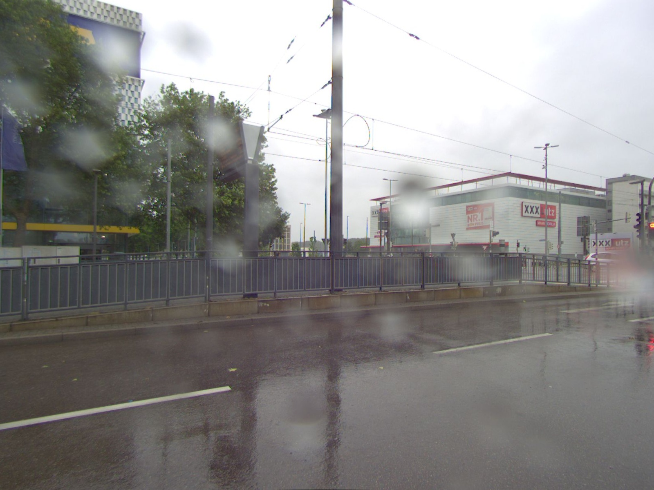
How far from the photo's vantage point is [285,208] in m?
60.7

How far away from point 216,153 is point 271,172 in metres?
32.4

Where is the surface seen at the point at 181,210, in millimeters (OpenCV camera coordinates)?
(-13659, -3120, 37767)

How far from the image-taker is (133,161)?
32794mm

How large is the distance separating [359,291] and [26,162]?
3739 cm

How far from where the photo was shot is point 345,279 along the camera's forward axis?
31.0ft

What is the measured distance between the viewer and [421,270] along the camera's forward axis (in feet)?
35.1

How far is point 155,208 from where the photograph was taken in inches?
1372

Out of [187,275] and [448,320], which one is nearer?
[187,275]

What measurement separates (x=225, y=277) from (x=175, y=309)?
110 cm

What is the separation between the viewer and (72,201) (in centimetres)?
3622

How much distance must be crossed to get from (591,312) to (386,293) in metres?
10.5

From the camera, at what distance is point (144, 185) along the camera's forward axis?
32754 mm

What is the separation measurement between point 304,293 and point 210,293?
1979 millimetres

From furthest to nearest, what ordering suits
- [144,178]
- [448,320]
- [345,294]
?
[144,178] → [448,320] → [345,294]

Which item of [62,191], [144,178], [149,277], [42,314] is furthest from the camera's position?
[62,191]

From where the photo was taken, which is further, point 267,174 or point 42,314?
point 267,174

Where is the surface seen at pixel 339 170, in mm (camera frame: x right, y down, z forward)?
(296, -1735, 9749)

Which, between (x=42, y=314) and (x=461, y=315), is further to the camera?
(x=461, y=315)

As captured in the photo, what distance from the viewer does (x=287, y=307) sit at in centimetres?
850

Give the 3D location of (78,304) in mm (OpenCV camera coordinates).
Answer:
(-4168, 961, 6732)

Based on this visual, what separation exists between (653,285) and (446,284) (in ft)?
39.3

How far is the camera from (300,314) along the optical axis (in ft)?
26.9
